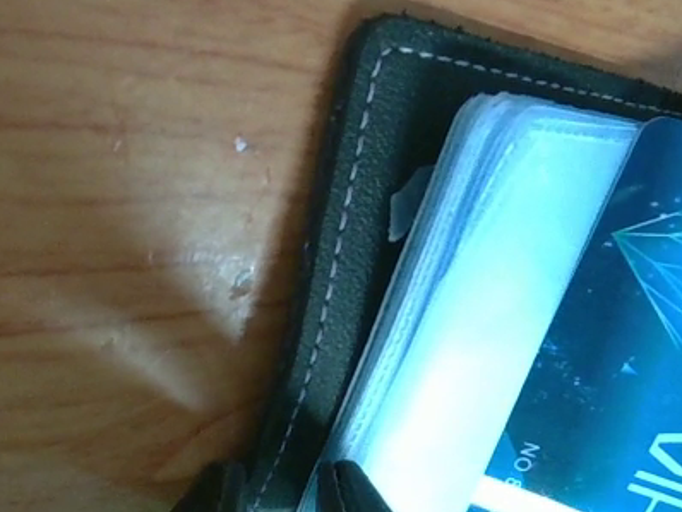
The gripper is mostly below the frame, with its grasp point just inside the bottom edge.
[request] Which way is the blue VIP card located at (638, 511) from the fingertips, left or right, and how far? Use centimeters.
[reply] right: 5.9 cm
[request] In the approach direction, what's the distance between the fingertips and the blue VIP card? Use centimeters.
[reply] 1.1 cm
[request] How far back from the lens is the card holder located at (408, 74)? Use centimeters.
[reply] 7.7 cm
[request] To aim at the card holder, where should the TCP go, across and up or down? Use centimeters.
[reply] right: 1.5 cm / up: 5.8 cm
